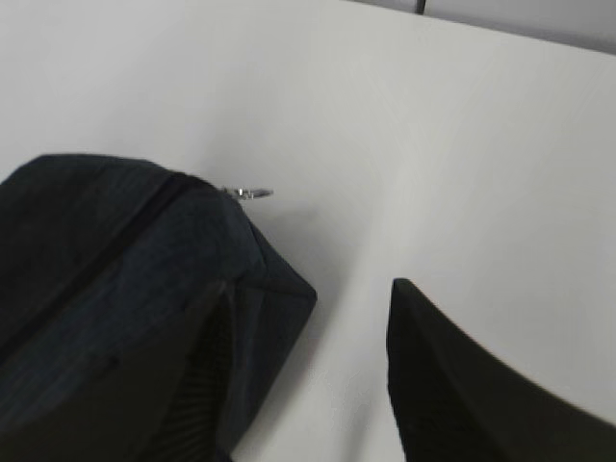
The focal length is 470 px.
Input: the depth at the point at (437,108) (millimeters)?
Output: about 348 millimeters
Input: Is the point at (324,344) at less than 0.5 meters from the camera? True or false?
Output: true
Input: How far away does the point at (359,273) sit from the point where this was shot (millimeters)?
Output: about 329 millimeters
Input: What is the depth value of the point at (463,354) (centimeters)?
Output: about 8 centimeters
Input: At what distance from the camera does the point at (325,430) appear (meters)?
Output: about 0.31 meters
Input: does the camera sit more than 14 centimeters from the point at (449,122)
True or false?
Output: true
